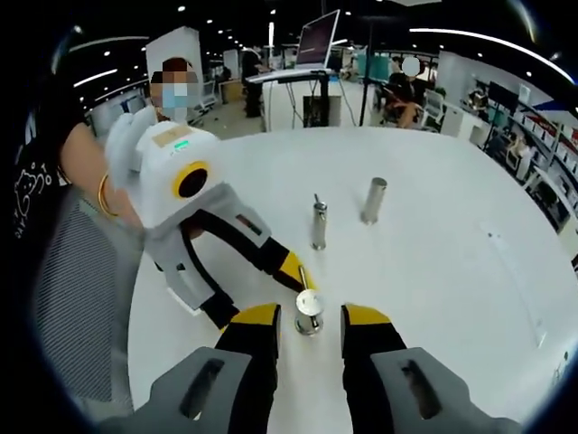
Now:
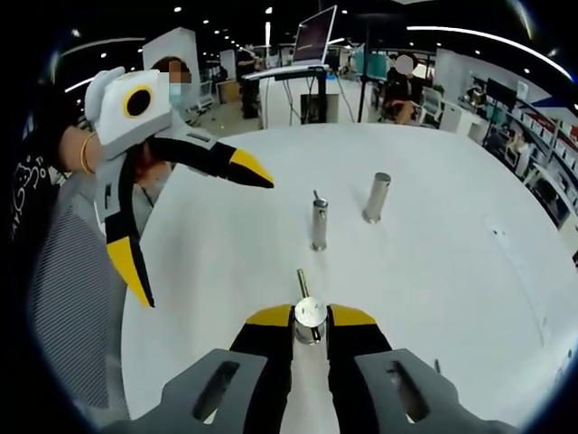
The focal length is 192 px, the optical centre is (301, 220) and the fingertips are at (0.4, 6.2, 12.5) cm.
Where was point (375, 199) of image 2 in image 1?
[372, 202]
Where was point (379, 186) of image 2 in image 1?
[375, 190]
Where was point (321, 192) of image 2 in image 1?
[322, 195]
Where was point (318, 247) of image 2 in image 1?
[318, 246]
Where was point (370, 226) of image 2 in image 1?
[367, 227]
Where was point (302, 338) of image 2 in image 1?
[302, 330]
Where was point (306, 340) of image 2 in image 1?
[306, 331]
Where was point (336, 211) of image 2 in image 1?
[335, 212]
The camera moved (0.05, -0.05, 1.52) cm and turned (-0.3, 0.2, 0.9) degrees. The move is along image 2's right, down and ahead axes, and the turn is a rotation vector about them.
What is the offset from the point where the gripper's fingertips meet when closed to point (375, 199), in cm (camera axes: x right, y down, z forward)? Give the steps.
In image 1: (372, 202)
Lens distortion: small
Corrected for the turn = (372, 202) rotated by (0.3, -0.2, -0.9) degrees = (371, 200)
Disparity in x = 371 - 375 = -4 px, too small to triangulate
Depth ≈ 21.3 cm
Right of the camera ≈ 8.7 cm
Down from the camera ≈ -2.5 cm
From the fingertips = (right, down, depth) - fingertips = (8.7, -2.5, 21.3) - (0.4, 6.2, 12.5) = (8.3, -8.7, 8.8) cm
Between the fingers? no
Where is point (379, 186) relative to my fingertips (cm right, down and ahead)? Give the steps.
In image 1: (375, 190)
Lens distortion: small
Corrected for the turn = (375, 190) rotated by (0.3, -0.2, -0.9) degrees = (374, 188)
Disparity in x = 374 - 379 = -5 px, too small to triangulate
Depth ≈ 19.9 cm
Right of the camera ≈ 8.7 cm
Down from the camera ≈ -3.8 cm
From the fingertips = (right, down, depth) - fingertips = (8.7, -3.8, 19.9) - (0.4, 6.2, 12.5) = (8.3, -10.0, 7.4) cm
Between the fingers? no
